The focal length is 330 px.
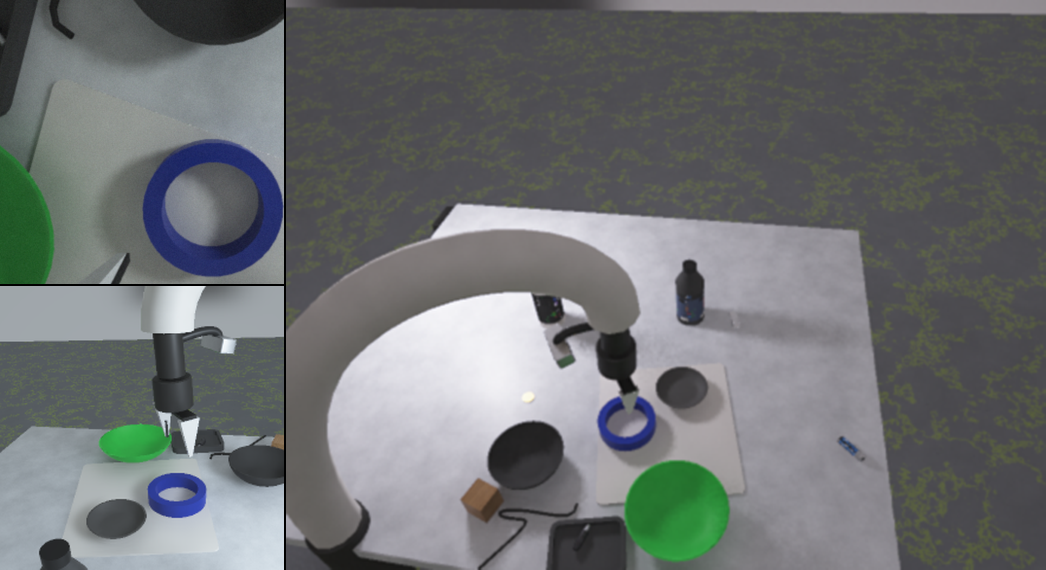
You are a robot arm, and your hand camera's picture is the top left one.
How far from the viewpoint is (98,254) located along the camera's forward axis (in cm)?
27.9

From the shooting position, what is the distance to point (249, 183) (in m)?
0.250

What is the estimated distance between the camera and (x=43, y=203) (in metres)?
0.241

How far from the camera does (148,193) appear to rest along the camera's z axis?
24.0 cm

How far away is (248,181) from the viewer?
0.250m

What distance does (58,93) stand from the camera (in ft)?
0.879

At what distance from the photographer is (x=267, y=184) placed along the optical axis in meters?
0.224
